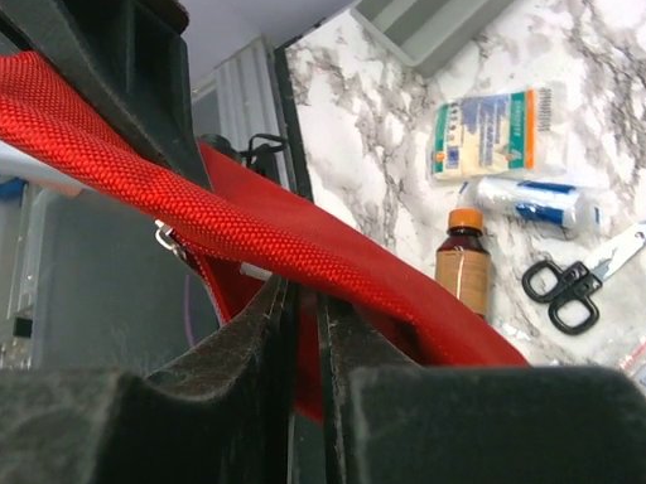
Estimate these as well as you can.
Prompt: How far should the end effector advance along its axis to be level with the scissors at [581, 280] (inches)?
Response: Roughly 5.0 in ahead of the tips.

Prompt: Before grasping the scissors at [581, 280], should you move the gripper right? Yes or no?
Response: Yes.

